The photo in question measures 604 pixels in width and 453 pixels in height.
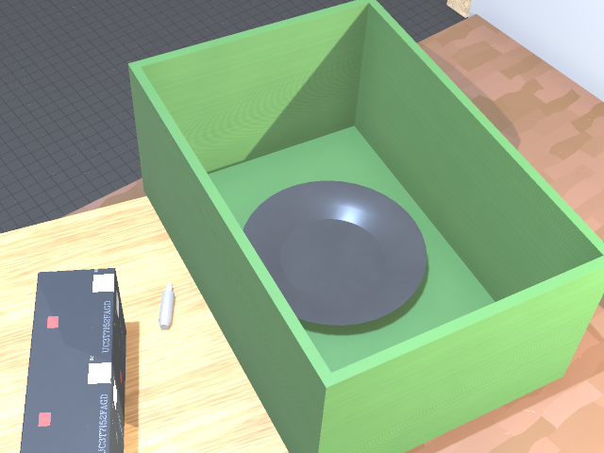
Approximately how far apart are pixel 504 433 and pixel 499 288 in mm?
143

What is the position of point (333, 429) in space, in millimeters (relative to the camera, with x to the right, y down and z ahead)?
(23, 151, 679)

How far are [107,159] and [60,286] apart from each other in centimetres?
157.2

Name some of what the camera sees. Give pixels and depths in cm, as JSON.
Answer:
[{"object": "plug", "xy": [166, 307], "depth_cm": 85.5}]

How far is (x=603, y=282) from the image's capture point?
728mm

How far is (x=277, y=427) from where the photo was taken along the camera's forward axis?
0.78 m

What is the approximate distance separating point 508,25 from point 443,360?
61.7 cm

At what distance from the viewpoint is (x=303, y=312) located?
2.785ft

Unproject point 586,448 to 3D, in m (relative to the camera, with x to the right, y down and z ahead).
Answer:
(0.246, 0.192, 0.792)

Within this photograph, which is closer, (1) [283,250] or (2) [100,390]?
(2) [100,390]

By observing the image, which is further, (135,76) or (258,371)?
(135,76)

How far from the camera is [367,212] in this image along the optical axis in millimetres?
943

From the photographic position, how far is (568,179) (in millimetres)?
1007

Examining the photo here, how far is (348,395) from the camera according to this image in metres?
0.65

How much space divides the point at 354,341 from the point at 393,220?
146mm

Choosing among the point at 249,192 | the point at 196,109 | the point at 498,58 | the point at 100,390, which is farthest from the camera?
the point at 498,58

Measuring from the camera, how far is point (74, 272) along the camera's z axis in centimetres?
77.3

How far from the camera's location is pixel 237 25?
8.768ft
